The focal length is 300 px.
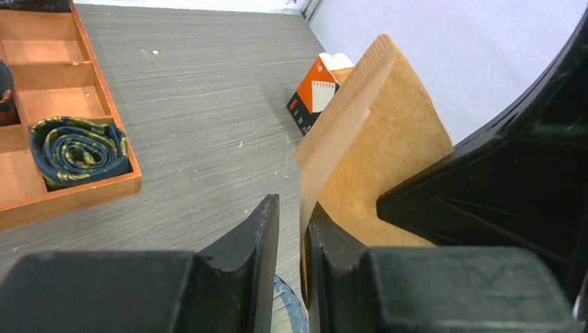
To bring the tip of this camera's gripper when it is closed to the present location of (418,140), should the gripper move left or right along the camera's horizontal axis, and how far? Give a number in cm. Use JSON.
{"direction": "right", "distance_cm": 5.5}

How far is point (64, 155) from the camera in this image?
320 mm

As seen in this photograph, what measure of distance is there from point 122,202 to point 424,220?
0.352 metres

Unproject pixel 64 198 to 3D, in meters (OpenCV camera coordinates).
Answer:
(-0.234, 0.030, 0.302)

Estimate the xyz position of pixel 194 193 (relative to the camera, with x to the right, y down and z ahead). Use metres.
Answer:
(-0.136, 0.035, 0.409)

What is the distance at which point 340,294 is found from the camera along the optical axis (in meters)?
0.049

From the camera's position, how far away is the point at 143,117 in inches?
16.84

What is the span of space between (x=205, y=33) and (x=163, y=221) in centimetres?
37.5

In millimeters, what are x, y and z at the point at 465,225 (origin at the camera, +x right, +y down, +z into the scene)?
(69, 23, 119)

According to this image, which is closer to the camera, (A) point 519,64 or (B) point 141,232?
(B) point 141,232

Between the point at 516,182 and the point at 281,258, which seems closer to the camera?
the point at 516,182

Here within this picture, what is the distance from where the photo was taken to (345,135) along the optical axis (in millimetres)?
134

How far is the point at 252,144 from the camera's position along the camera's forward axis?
492 millimetres

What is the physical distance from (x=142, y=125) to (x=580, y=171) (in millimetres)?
452

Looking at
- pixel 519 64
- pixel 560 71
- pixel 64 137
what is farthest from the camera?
pixel 519 64

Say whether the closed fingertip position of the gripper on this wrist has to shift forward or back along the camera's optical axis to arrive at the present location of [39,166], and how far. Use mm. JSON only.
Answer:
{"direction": "forward", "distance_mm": 140}

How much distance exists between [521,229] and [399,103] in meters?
0.062

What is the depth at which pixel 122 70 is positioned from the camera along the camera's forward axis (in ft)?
1.471

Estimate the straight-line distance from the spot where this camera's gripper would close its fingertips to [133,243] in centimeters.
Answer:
27.9

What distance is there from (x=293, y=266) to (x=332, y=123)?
1.055ft

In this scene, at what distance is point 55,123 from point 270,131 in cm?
29.8

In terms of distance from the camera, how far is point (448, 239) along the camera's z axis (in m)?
0.128

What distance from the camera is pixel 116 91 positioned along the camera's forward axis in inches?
16.83

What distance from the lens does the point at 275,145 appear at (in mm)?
513

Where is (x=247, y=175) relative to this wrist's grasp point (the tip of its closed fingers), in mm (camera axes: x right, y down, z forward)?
(-68, -6, 311)

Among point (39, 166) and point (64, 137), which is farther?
point (64, 137)

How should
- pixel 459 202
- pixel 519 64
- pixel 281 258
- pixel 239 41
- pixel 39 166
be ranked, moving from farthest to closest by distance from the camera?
1. pixel 239 41
2. pixel 519 64
3. pixel 281 258
4. pixel 39 166
5. pixel 459 202
